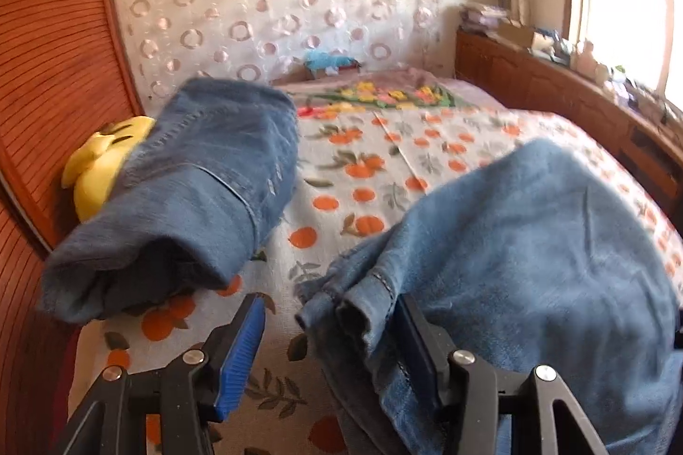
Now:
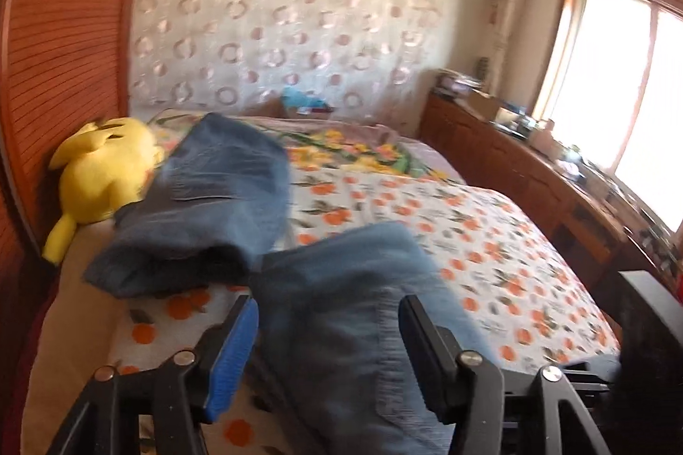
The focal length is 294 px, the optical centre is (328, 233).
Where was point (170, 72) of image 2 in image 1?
[184, 65]
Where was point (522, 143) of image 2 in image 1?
[564, 69]
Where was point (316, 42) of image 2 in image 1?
[327, 0]
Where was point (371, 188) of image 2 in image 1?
[407, 127]
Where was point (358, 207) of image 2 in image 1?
[393, 152]
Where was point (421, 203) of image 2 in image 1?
[473, 136]
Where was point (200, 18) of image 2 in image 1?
[199, 6]
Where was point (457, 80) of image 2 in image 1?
[483, 13]
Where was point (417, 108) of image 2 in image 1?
[449, 48]
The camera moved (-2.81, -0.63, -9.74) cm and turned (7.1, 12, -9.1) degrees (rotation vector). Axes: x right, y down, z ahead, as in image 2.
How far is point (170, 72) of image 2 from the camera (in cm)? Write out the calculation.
Match in image 1: (184, 65)
Lens distortion: too large to triangulate
Depth by eye ≈ 162.4 cm
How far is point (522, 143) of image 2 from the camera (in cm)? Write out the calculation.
Match in image 1: (564, 69)
Lens distortion: too large to triangulate
Depth by eye ≈ 153.1 cm
